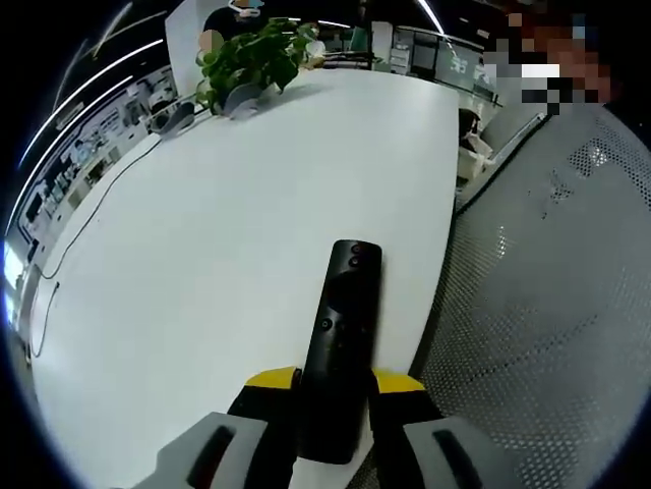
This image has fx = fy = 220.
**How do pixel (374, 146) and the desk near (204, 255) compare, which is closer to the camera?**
desk near (204, 255)

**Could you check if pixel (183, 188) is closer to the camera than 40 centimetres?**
Yes.

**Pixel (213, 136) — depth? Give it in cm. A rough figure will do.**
35

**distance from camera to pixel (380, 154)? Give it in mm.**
258

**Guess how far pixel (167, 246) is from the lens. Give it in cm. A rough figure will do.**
18

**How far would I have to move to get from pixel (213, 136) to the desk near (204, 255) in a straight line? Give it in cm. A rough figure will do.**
35

